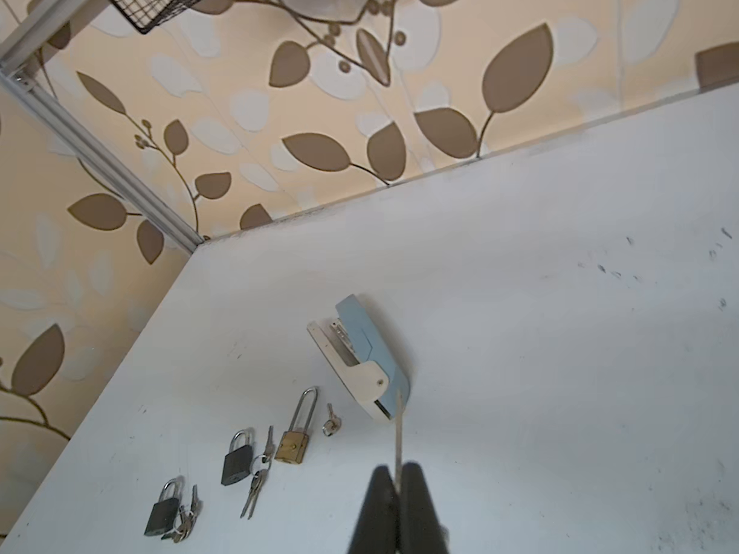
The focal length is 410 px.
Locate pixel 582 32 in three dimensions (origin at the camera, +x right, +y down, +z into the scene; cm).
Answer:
(24.8, -26.6, 44.0)

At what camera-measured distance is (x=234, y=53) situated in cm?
58.9

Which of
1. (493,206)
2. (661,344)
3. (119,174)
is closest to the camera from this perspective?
(661,344)

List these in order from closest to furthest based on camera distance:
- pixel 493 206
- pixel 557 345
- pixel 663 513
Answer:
pixel 663 513 < pixel 557 345 < pixel 493 206

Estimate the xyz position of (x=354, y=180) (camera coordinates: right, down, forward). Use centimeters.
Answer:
(-2.2, -15.8, 70.0)

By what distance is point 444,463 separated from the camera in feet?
1.11

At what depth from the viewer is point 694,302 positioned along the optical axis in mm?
302

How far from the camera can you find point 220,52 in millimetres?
593

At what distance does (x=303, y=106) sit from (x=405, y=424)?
46.3 centimetres

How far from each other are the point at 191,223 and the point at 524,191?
739 millimetres

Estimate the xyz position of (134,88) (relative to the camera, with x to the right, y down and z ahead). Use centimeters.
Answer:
(-38.6, -29.5, 69.1)

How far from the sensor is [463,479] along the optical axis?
0.32 meters

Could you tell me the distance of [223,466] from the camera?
1.508ft

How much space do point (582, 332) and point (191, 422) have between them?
0.48m

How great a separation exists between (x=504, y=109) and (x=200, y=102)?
1.583 ft

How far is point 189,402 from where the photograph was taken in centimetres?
58.2

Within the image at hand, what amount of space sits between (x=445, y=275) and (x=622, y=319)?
18.8cm

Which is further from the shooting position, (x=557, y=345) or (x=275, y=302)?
(x=275, y=302)

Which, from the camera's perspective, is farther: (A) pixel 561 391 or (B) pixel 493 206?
(B) pixel 493 206

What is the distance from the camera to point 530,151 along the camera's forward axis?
1.691ft

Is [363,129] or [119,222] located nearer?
[363,129]

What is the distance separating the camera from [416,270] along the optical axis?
1.629 feet

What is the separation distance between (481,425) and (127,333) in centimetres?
76.4
